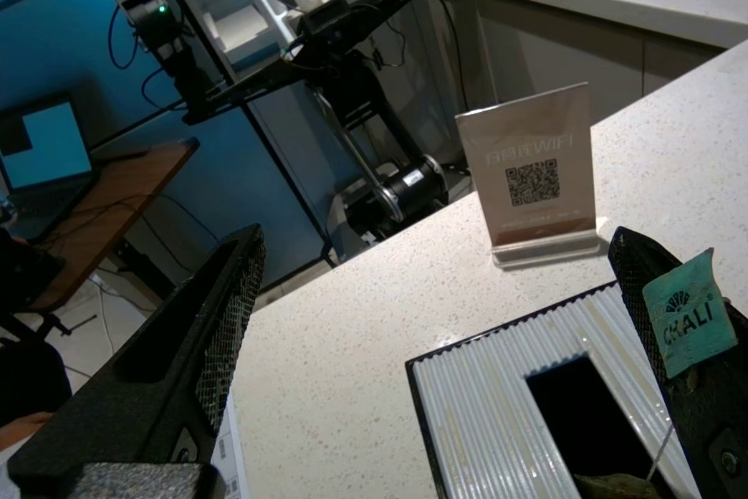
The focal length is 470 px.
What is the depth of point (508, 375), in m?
0.212
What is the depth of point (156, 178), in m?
1.062
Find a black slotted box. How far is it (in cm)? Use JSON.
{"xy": [486, 415], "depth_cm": 20.3}
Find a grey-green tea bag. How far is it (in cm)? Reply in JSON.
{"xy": [615, 489], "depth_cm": 17.0}
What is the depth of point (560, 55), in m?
1.043
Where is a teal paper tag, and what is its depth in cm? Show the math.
Position in the image: (688, 315)
Opposite edges: (676, 268), (704, 360)
Apparent span = √((704 - 676)² + (360 - 268)²) = 96 px
Actual span ≈ 1.9 cm
Distance = focal length · actual span / apparent span = 470 · 1.9 / 96 = 9.3 cm
